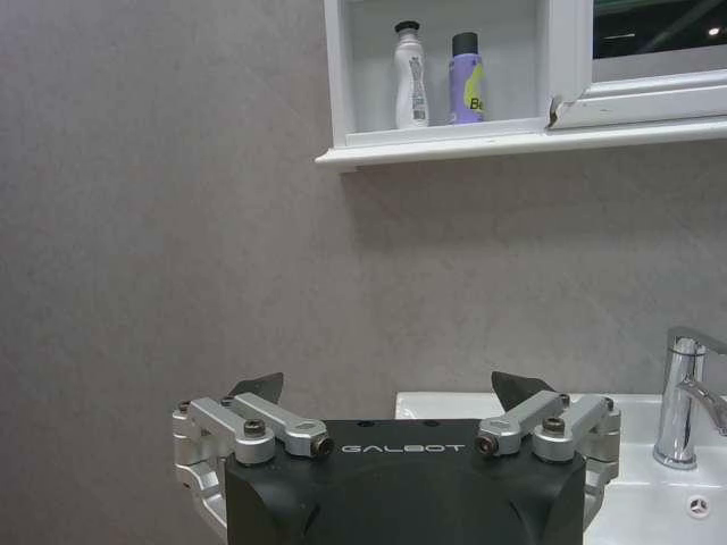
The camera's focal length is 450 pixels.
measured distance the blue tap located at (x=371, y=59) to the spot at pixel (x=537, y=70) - No blue tap in view.
